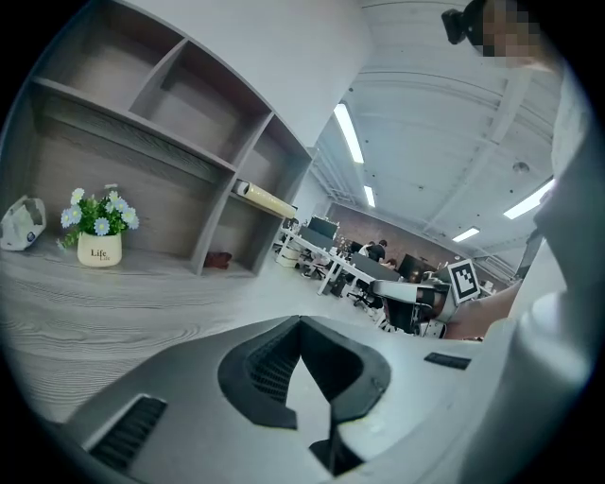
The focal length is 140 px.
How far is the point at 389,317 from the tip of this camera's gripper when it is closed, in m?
0.22

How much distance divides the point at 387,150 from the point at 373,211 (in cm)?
286.0

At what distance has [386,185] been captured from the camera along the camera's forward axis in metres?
3.21

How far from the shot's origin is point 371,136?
1.99 metres

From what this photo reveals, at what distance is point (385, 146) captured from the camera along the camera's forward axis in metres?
2.04

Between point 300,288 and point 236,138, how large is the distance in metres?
2.53

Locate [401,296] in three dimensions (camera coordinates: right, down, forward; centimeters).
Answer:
(16.2, 9.0, 20.0)

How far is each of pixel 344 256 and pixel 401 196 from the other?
2.39 metres

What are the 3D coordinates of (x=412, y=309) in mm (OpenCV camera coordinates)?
(202, 125, 211)

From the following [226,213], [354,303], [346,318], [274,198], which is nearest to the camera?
[274,198]

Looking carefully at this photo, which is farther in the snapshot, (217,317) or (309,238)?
(309,238)

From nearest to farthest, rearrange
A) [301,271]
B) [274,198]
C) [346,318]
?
[274,198] < [346,318] < [301,271]

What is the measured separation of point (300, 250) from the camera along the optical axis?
344.3 cm

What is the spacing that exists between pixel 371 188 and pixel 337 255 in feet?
6.60

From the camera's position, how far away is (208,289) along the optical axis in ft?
1.19

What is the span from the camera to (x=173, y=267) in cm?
35.1

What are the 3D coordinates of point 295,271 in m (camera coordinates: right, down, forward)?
(-0.173, 0.713, 3.328)

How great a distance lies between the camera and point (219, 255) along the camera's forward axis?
521 mm

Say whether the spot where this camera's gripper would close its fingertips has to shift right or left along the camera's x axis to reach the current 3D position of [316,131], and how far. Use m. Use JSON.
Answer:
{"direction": "right", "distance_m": 0.065}

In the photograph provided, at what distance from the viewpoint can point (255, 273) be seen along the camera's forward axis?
0.60m

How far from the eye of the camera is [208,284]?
384 mm

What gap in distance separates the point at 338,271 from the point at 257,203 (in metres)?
2.93

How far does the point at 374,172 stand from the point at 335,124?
147.8 cm

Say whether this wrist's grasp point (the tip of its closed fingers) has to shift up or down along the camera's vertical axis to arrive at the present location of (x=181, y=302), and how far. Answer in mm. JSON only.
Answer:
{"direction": "down", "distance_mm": 93}

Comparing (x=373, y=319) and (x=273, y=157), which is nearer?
(x=273, y=157)

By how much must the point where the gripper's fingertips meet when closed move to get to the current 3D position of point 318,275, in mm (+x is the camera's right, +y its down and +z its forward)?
(414, 882, 3752)

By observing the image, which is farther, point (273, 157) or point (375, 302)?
point (375, 302)
